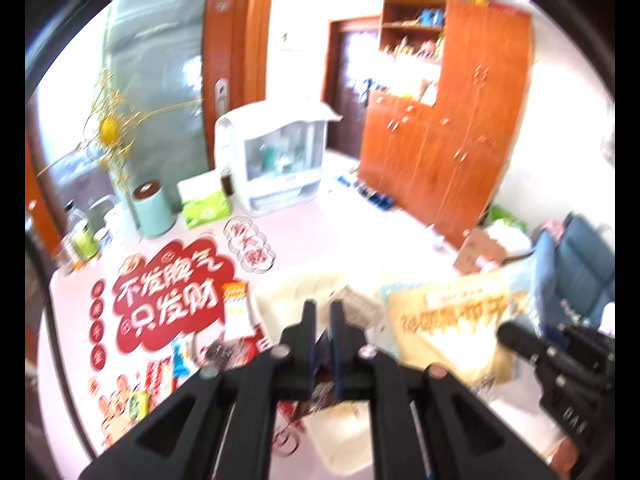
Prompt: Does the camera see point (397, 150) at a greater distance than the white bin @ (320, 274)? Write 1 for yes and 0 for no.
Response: 1

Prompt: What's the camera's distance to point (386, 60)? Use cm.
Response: 181.0

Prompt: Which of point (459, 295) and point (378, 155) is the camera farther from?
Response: point (378, 155)

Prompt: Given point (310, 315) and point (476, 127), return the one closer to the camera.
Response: point (310, 315)

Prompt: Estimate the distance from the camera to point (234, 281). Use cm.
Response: 44.6

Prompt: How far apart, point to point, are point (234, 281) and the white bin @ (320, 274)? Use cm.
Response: 18.3

